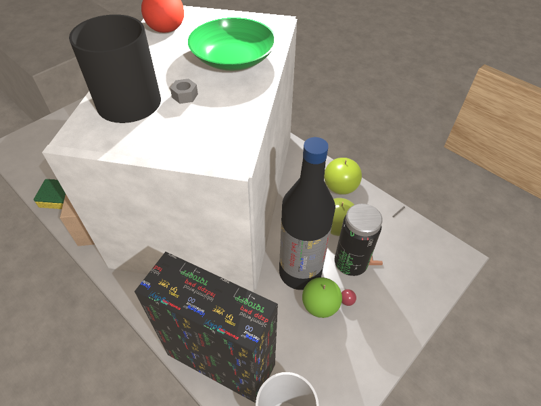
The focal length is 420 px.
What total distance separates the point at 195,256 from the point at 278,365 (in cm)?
21.0

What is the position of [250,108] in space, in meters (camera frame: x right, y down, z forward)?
(-0.028, -0.131, 0.580)

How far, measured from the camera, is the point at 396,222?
2.655ft

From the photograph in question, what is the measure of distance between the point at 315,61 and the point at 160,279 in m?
2.086

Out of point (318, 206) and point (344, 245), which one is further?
point (344, 245)

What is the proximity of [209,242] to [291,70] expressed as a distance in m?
0.358

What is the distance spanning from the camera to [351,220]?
2.104ft

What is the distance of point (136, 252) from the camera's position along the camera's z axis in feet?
2.227

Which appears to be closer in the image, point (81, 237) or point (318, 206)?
point (318, 206)

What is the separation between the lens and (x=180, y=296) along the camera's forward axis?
0.478 metres

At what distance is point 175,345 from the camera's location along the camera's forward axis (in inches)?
22.71

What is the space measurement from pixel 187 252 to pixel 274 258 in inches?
6.91

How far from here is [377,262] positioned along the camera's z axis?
74.3 cm

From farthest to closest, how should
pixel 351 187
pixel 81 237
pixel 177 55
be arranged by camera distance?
pixel 351 187
pixel 81 237
pixel 177 55

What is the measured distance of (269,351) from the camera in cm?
54.1

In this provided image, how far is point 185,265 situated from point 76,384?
39.54 inches

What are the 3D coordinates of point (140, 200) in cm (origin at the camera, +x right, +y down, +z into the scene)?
(-17.6, -0.3, 56.4)

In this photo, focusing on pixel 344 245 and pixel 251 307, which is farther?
pixel 344 245

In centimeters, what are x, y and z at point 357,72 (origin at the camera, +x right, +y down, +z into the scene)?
(47.4, -71.0, 228.0)

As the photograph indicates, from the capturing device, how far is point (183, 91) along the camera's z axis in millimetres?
576

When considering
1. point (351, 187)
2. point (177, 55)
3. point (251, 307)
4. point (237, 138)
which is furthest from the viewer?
point (351, 187)

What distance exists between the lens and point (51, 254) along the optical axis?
1.538 meters

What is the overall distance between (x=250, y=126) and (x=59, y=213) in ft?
1.580
